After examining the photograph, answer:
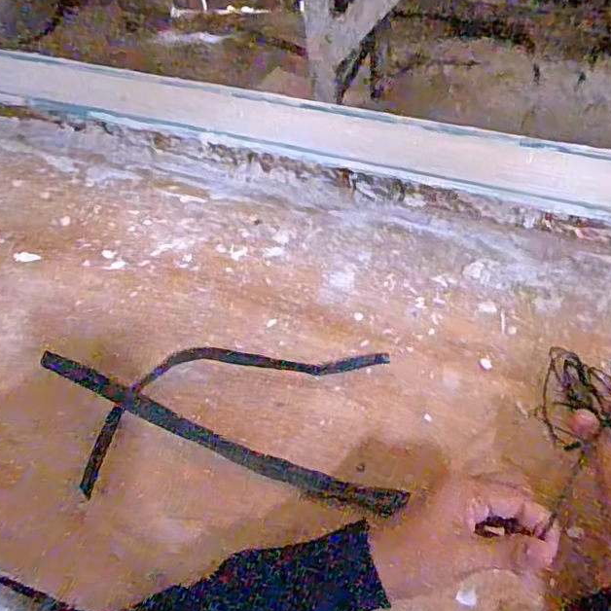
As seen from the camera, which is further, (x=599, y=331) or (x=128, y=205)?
(x=128, y=205)

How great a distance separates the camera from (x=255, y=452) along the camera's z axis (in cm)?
48.1

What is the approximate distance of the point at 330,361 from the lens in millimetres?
534

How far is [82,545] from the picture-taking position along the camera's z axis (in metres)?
0.45

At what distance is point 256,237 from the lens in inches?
25.57

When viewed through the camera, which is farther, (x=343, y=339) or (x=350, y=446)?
(x=343, y=339)

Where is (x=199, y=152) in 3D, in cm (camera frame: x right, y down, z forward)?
(-13.6, -19.8, 74.2)

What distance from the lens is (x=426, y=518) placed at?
1.415ft

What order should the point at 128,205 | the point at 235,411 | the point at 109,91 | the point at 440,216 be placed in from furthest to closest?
the point at 109,91
the point at 128,205
the point at 440,216
the point at 235,411

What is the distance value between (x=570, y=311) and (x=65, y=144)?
2.264ft

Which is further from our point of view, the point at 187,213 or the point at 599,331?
the point at 187,213

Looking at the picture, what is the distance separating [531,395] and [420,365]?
98 mm

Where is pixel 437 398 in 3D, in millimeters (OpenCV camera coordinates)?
(116, 82, 501)

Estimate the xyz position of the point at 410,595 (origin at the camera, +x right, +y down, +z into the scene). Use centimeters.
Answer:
(7.3, 20.2, 39.7)

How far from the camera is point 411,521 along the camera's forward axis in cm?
43.2

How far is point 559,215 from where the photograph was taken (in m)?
0.59

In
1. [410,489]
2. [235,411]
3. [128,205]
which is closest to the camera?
[410,489]

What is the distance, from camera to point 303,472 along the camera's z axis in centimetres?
46.9

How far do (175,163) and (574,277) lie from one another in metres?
0.49

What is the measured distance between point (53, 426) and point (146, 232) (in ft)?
0.82

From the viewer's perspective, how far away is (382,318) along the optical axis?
0.56 metres

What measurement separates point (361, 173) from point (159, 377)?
0.32 meters

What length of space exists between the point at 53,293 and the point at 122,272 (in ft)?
0.24
